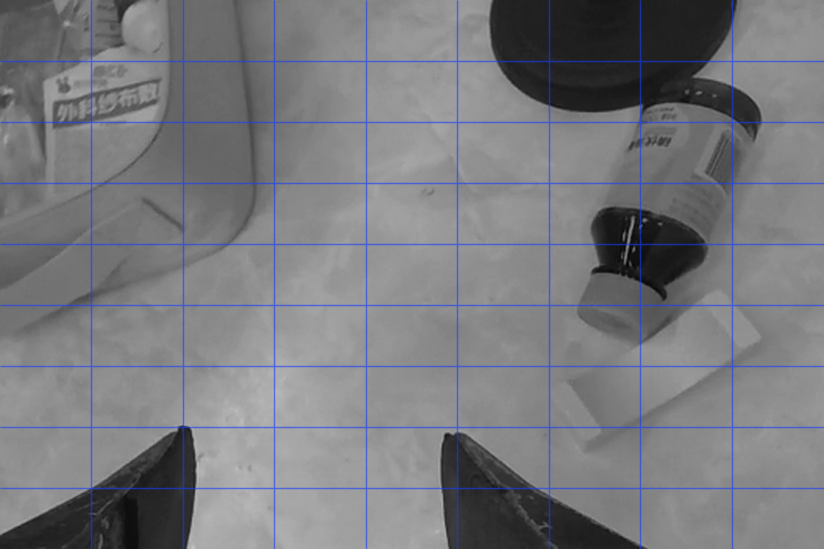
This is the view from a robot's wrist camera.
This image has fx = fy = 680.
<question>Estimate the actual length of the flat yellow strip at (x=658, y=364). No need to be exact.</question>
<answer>~8 centimeters</answer>
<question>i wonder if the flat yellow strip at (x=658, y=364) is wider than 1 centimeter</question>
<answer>Yes</answer>
